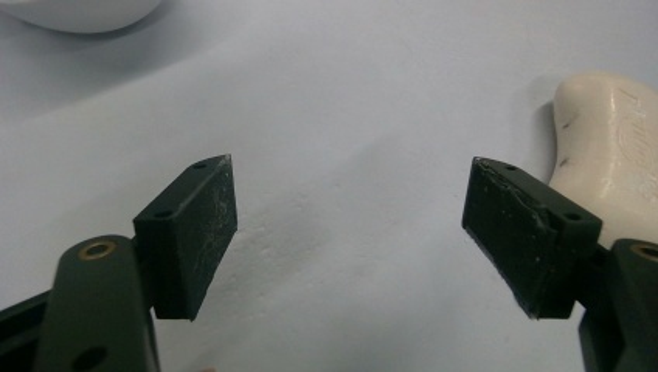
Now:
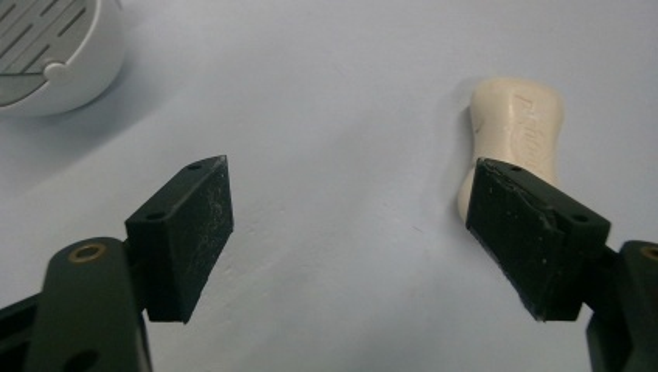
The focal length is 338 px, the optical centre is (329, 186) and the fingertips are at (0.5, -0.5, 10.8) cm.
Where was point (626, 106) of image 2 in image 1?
out of view
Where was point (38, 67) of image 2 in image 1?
out of view
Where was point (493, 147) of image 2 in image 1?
[591, 142]
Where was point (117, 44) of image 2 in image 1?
out of view
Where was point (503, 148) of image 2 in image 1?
[607, 144]
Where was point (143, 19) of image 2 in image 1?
out of view
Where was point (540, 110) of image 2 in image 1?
[647, 108]
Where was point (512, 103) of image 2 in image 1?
[615, 96]
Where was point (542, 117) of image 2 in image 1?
[649, 114]
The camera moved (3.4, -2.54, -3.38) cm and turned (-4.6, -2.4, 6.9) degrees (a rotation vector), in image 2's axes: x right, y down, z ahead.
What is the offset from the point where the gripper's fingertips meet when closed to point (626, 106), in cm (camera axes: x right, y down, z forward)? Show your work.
In image 1: out of view, so can't triangulate
Depth by eye ≈ 21.9 cm
Right of the camera ≈ 19.5 cm
Down from the camera ≈ -5.3 cm
From the fingertips = (right, down, depth) - fingertips = (19.5, -5.3, 21.9) - (0.5, -0.5, 10.8) = (19.0, -4.8, 11.1) cm
Between the fingers? no
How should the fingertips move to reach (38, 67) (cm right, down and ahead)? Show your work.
In image 1: out of view, so can't triangulate
Depth by eye ≈ 16.2 cm
Right of the camera ≈ -14.1 cm
Down from the camera ≈ -5.8 cm
From the fingertips = (right, down, depth) - fingertips = (-14.1, -5.8, 16.2) - (0.5, -0.5, 10.8) = (-14.6, -5.3, 5.4) cm
Between the fingers? no
